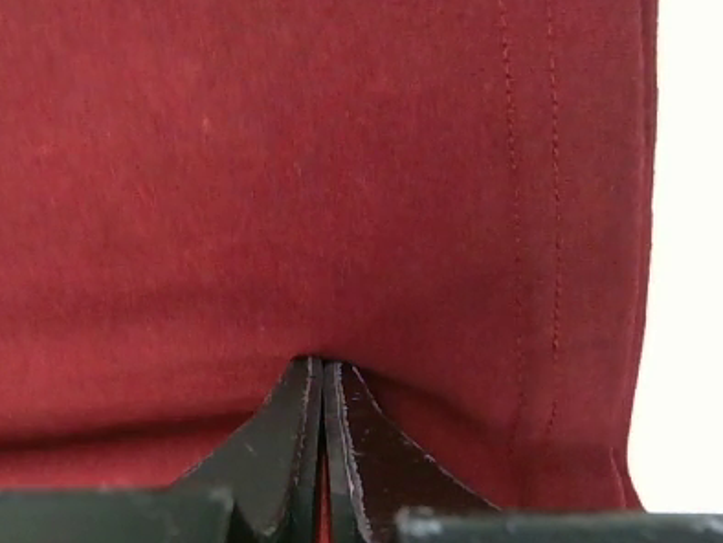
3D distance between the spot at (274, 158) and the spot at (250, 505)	2.7 inches
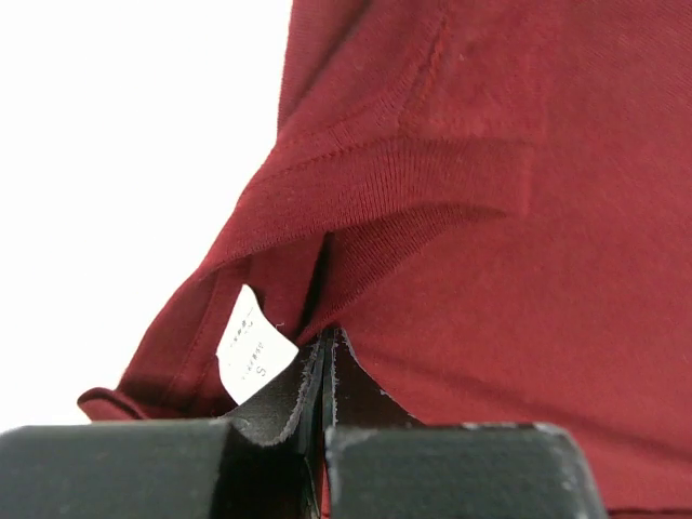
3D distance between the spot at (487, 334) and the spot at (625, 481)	4.9 inches
